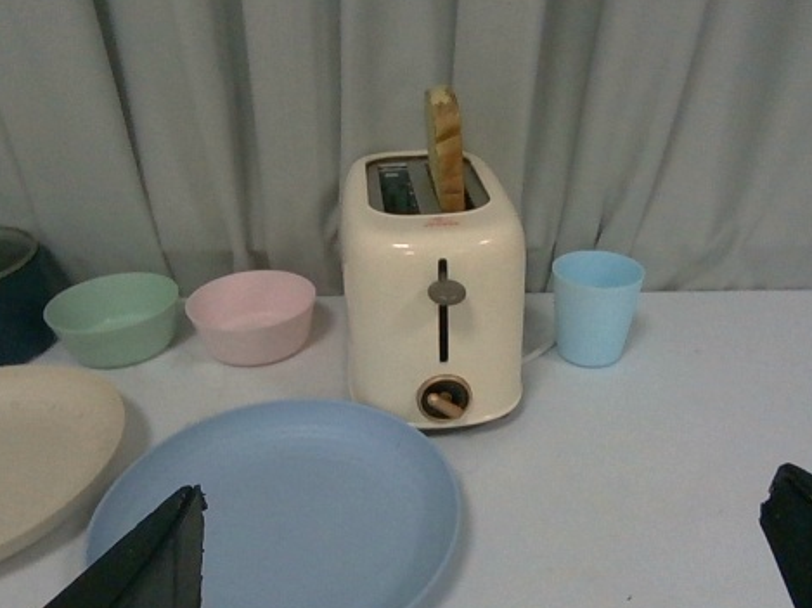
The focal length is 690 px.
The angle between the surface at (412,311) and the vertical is 3°.
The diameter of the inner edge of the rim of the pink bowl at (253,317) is 107 millimeters.
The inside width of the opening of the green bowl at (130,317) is 105 millimeters.
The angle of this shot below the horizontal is 28°.
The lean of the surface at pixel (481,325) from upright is 3°.
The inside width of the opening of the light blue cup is 68 millimeters.
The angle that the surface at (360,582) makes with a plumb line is 88°.
